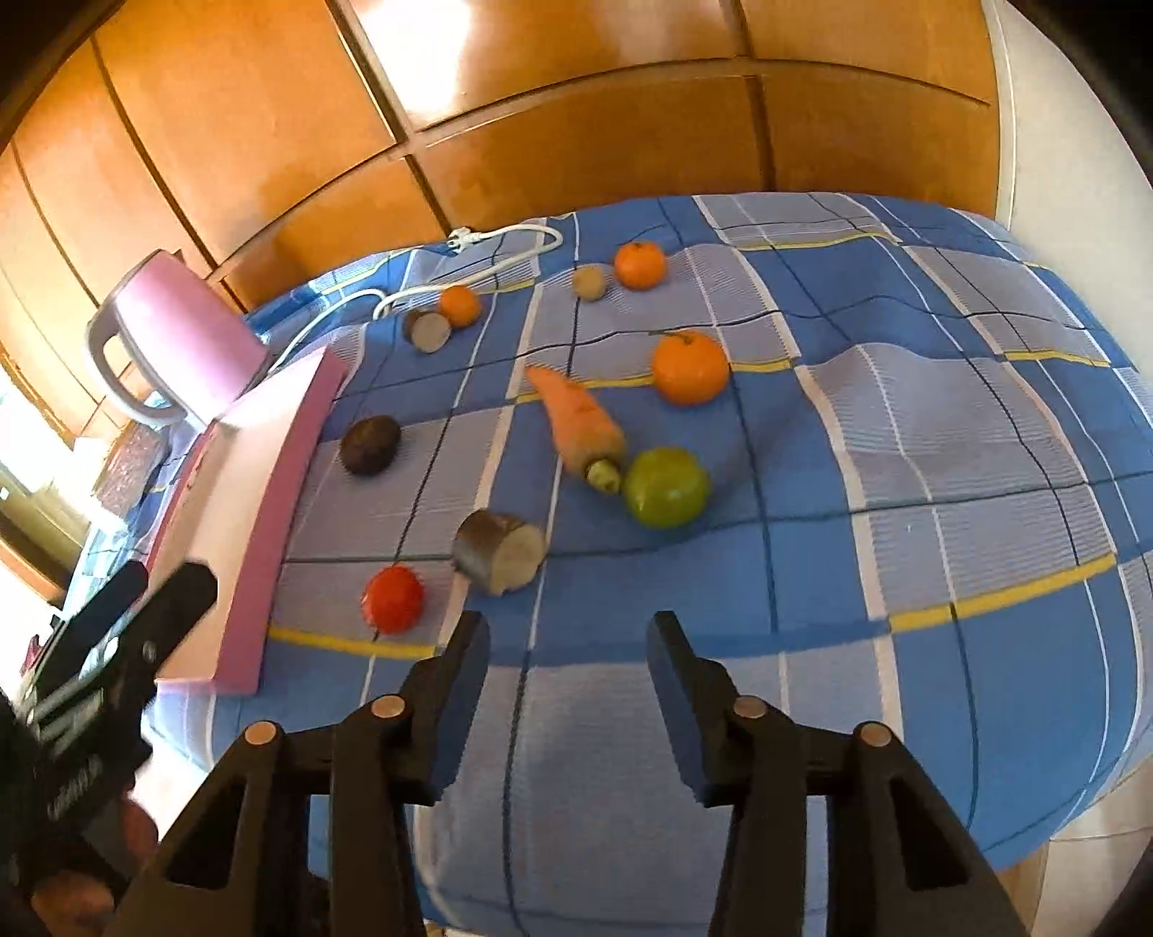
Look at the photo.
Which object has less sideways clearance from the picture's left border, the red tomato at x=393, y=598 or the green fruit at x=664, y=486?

the red tomato

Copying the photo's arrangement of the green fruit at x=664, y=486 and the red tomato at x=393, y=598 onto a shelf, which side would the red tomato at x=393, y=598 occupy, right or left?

left

